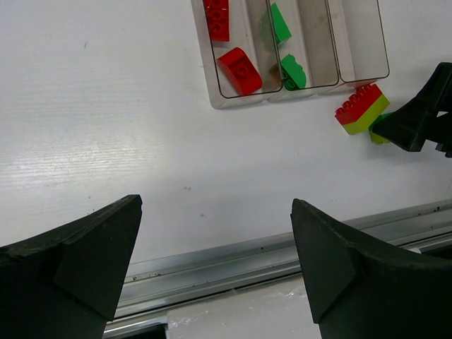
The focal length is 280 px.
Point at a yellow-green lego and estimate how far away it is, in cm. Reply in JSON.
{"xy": [357, 127], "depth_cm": 39.2}
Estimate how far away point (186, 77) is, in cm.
35.7
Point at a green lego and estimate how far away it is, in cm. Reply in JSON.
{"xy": [294, 75], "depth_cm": 35.8}
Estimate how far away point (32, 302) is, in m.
0.067
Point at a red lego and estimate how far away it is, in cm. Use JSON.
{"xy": [236, 65], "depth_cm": 35.1}
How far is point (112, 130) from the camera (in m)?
0.335
